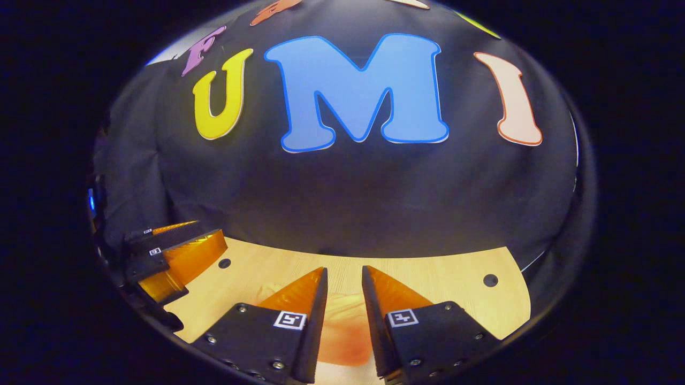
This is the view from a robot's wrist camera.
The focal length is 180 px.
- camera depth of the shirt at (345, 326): 0.274 m.
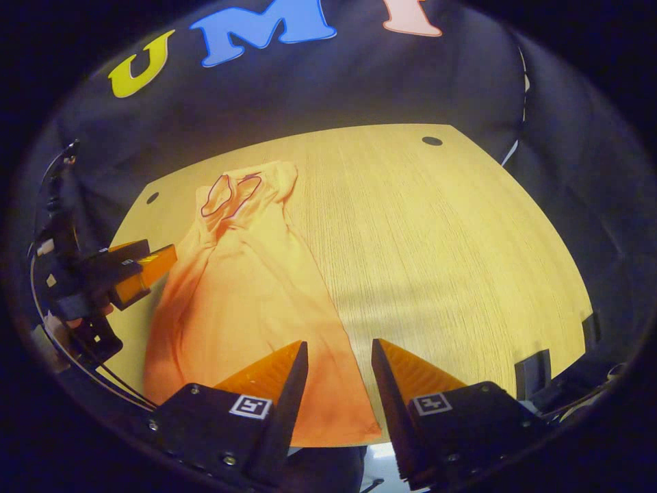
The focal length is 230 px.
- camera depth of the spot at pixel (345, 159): 0.452 m.
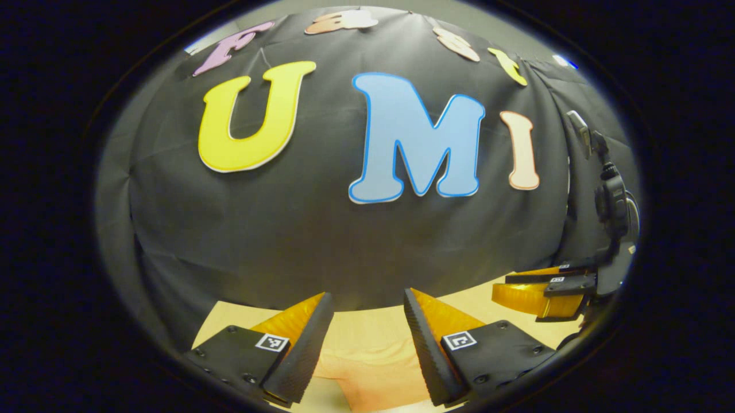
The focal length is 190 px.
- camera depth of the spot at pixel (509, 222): 0.493 m.
